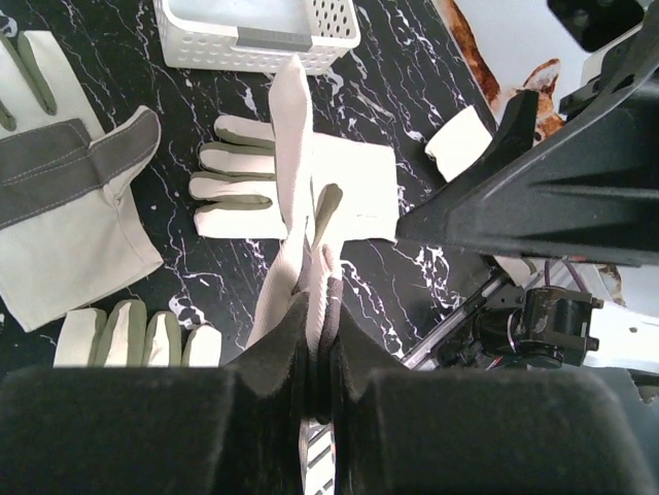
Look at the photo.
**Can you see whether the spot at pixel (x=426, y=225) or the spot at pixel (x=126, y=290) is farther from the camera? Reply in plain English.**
In this photo, of the spot at pixel (x=426, y=225) and the spot at pixel (x=126, y=290), the more distant one is the spot at pixel (x=126, y=290).

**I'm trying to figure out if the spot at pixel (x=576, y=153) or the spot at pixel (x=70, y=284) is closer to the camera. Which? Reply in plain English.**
Comparing the spot at pixel (x=576, y=153) with the spot at pixel (x=70, y=284), the nearer to the camera is the spot at pixel (x=576, y=153).

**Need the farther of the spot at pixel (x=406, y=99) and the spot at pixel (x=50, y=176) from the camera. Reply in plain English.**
Comparing how far the spot at pixel (x=406, y=99) and the spot at pixel (x=50, y=176) are from the camera, the farther is the spot at pixel (x=406, y=99).

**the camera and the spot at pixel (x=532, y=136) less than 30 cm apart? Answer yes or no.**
Yes

